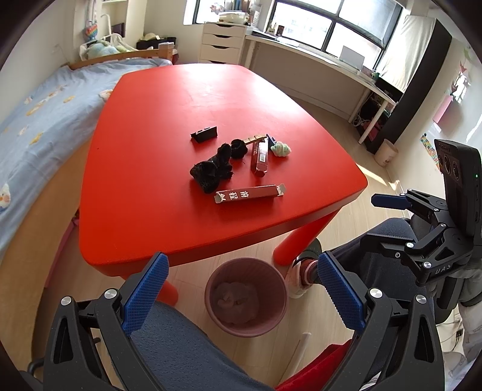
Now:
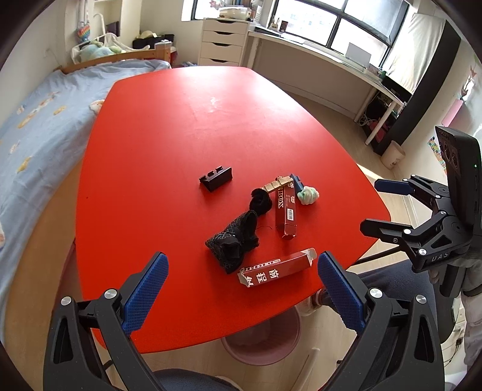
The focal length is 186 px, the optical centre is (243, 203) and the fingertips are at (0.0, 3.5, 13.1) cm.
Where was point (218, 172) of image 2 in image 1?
[206, 129]
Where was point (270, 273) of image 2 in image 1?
[241, 193]
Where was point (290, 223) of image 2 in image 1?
[262, 163]
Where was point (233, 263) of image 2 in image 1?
[210, 183]
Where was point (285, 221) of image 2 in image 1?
[257, 161]
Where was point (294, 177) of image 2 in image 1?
[269, 137]
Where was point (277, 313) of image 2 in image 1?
[249, 231]
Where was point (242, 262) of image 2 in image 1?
[218, 185]
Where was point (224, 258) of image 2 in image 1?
[202, 178]
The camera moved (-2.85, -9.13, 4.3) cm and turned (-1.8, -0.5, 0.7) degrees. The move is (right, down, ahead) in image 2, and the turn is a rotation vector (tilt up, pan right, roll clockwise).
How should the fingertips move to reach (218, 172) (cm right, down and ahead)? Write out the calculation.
In image 1: (206, 129)
Lens distortion: too large to triangulate
Estimated depth ~ 24.3 cm
Right of the camera ~ -3.2 cm
Down from the camera ~ -4.2 cm
From the fingertips = (right, down, depth) - fingertips = (-3.2, -4.2, 24.3) - (0.0, 3.5, 13.1) = (-3.2, -7.7, 11.2) cm
Between the fingers? no
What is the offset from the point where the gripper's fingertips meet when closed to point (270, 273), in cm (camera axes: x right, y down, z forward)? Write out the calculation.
In image 1: (241, 193)
Lens distortion: small
Without the rotation = (241, 193) rotated by (1.8, 0.5, -0.7) degrees = (242, 187)
Shift in y = 187 - 273 = -86 px
Pixels from centre = 187 - 203 = -16 px
Depth = (focal length * move down - pixels from centre * move ahead) / shift = (186 * (-9.13) - (-16) * 4.3) / (-86) = (-1698.18 - (-68.8)) / (-86) = -1629.38 / (-86) = 18.9 cm
Right of the camera ~ 2.9 cm
Down from the camera ~ 7.6 cm
From the fingertips = (right, down, depth) - fingertips = (2.9, 7.6, 18.9) - (0.0, 3.5, 13.1) = (2.9, 4.1, 5.8) cm
Between the fingers? no
